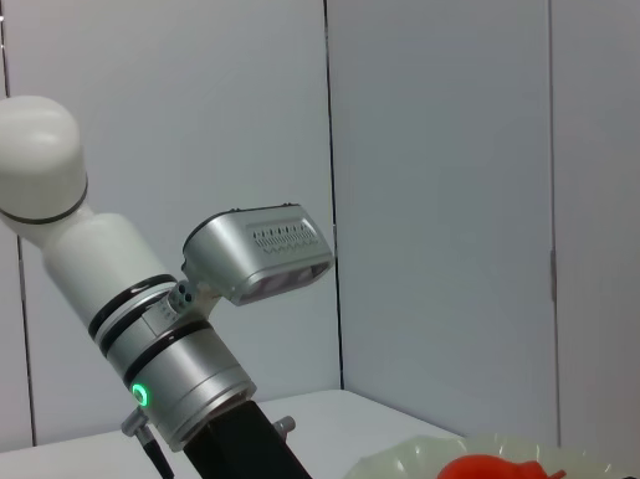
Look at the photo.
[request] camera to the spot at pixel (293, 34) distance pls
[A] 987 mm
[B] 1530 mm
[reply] [A] 987 mm
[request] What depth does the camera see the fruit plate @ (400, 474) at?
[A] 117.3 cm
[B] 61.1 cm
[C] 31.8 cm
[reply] [B] 61.1 cm
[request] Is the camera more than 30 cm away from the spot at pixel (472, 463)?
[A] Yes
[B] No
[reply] [A] Yes
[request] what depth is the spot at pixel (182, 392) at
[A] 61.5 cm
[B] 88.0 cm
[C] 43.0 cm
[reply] [C] 43.0 cm
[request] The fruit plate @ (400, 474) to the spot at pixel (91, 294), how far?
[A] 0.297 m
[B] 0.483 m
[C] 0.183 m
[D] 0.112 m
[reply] [A] 0.297 m
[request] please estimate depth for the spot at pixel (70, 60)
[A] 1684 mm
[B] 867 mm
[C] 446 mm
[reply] [B] 867 mm
